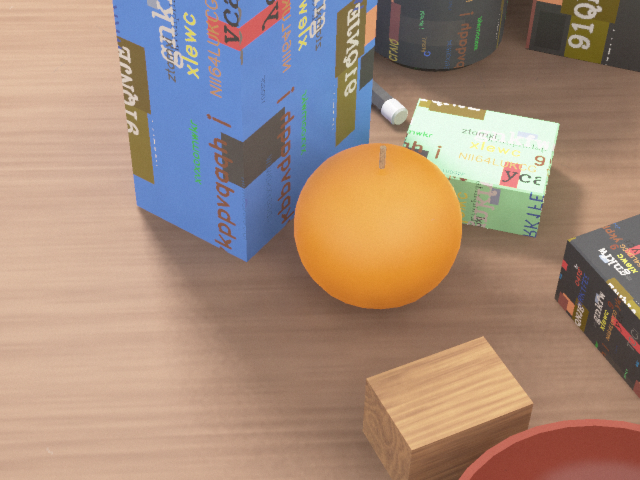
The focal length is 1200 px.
1. In the actual world, pixel (47, 215) is how far from the box near (488, 161)? No need to be exact.
8 in
2. In the actual world, pixel (270, 168) is how far from pixel (473, 350)? No need to be exact.
5 in
3. In the actual world, the block near (443, 412) is how far from pixel (216, 29)? No need to be exact.
6 in
4. In the actual world, pixel (109, 45) is how far from pixel (130, 247)? No need to be exact.
6 in
5. Tell me the distance from the camera to the block near (443, 412). No need to be exact.
17 in
6. what is distance of the box near (488, 161) to the camera
No need to be exact.
21 in
7. Order pixel (130, 247) and pixel (216, 29) by distance to the camera: which is closest?
Pixel (216, 29)
8. What's the depth of pixel (47, 215) in this frame? No need to be exact.
22 in
